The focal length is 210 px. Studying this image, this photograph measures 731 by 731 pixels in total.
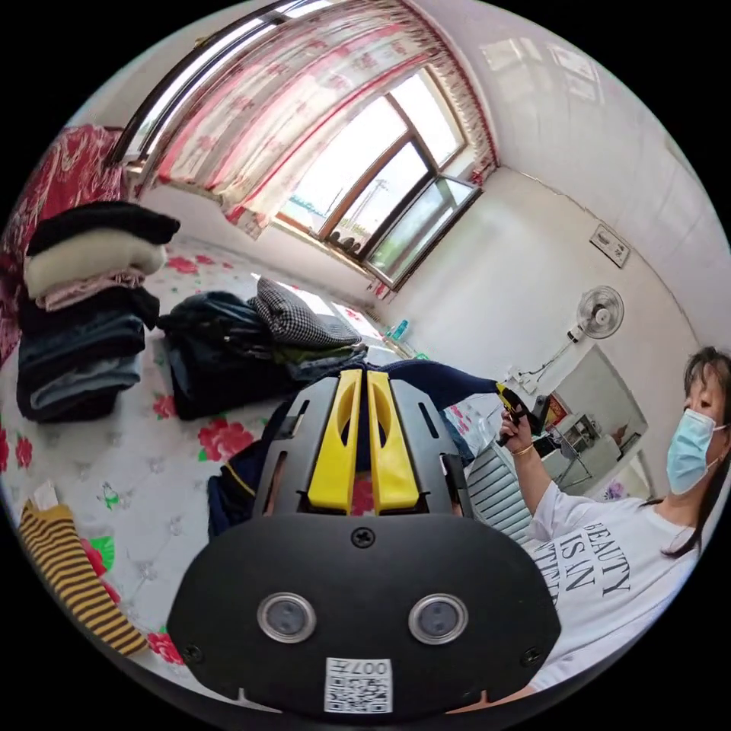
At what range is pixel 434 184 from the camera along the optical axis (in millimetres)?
1988

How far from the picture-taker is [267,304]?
0.670 meters

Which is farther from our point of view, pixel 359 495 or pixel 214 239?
pixel 214 239

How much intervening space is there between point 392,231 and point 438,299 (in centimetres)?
104.0

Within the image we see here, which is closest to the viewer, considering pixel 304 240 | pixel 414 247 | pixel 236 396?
pixel 236 396

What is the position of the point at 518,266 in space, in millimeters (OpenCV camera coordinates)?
(1621, -1122, 1800)

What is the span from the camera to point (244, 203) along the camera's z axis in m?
1.082

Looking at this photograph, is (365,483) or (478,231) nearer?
(365,483)

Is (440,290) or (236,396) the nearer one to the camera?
(236,396)

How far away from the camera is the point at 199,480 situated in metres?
0.378

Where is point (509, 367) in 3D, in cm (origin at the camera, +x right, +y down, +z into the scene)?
(148.7, -4.5, 196.0)

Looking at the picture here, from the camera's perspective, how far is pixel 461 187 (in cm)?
185.4

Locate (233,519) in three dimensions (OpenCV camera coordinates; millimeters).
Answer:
(-301, 330, 353)

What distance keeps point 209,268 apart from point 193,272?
0.160 metres

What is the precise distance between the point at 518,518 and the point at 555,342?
73.07 inches

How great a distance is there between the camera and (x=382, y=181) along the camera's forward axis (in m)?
1.807

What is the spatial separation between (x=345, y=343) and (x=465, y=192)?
2.540m

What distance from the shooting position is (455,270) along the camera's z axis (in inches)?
86.40

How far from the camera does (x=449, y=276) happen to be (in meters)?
2.242

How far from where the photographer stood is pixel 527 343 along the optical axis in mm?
1844

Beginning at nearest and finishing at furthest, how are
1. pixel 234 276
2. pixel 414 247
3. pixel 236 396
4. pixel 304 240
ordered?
1. pixel 236 396
2. pixel 234 276
3. pixel 304 240
4. pixel 414 247

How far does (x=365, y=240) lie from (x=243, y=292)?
1796mm

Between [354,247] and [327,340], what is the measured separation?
2.064 meters
